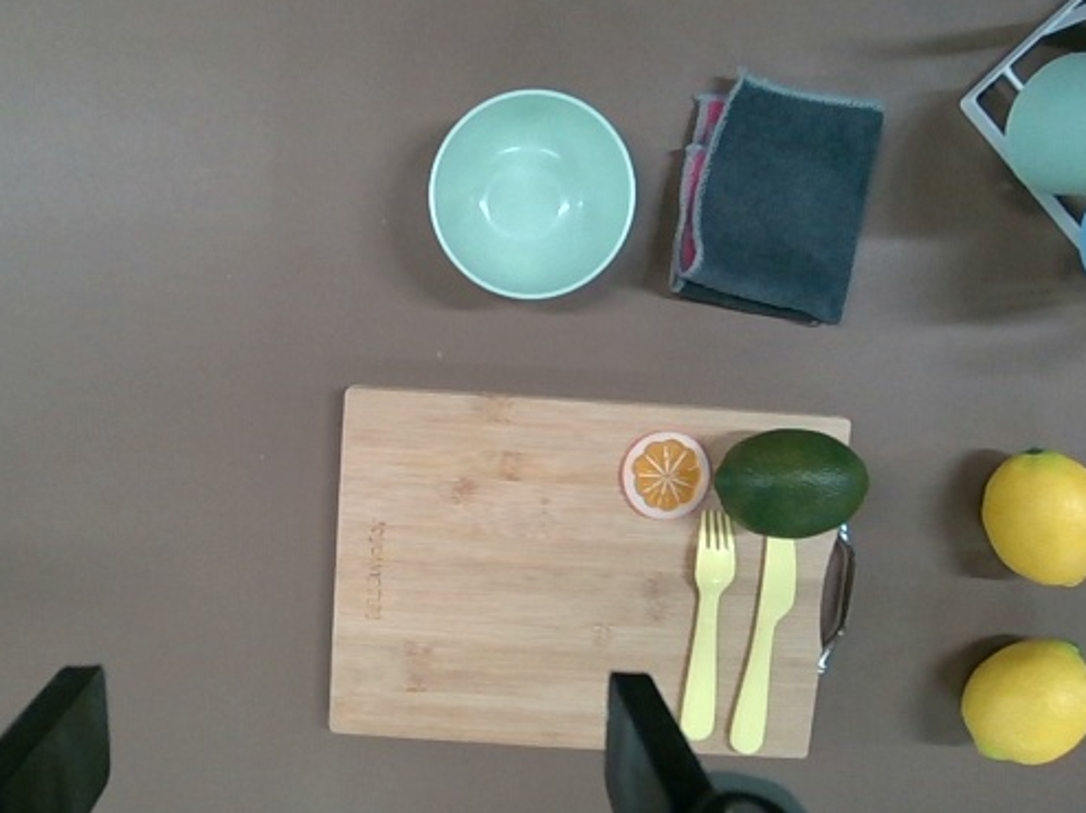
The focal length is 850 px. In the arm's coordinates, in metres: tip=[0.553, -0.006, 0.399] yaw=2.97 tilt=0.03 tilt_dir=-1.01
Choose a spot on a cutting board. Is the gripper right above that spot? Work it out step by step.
Cutting board: pixel (500, 572)
Spot straight below the gripper: (409, 418)
Gap right in the picture ≈ 0.059 m
Gap up in the picture ≈ -0.104 m
Picture right, in the arm's axes = (cos(yaw), sin(yaw)) = (cos(2.97), sin(2.97)) = (-0.985, 0.171)
Picture up, in the arm's axes = (-sin(yaw), cos(yaw)) = (-0.171, -0.985)
Move = gap right × picture right + gap up × picture up = 0.059 × (-0.985, 0.171) + (-0.104) × (-0.171, -0.985) = (-0.040, 0.113) m
Goal = tip + move = (0.553, -0.006) + (-0.040, 0.113) = (0.513, 0.107) m
Length of the move = √((-0.040)² + 0.113²) = 0.120 m
Lined up (within 0.02 m)? 0.120 ≥ 0.02, so no
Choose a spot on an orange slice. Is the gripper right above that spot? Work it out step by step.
Orange slice: pixel (667, 473)
Spot straight below the gripper: (409, 418)
Gap right in the picture ≈ 0.166 m
Gap up in the picture ≈ -0.037 m
Picture right, in the arm's axes = (cos(yaw), sin(yaw)) = (cos(2.97), sin(2.97)) = (-0.985, 0.171)
Picture up, in the arm's axes = (-sin(yaw), cos(yaw)) = (-0.171, -0.985)
Move = gap right × picture right + gap up × picture up = 0.166 × (-0.985, 0.171) + (-0.037) × (-0.171, -0.985) = (-0.157, 0.065) m
Goal = tip + move = (0.553, -0.006) + (-0.157, 0.065) = (0.396, 0.059) m
Length of the move = √((-0.157)² + 0.065²) = 0.170 m
Lined up (within 0.02 m)? 0.170 ≥ 0.02, so no
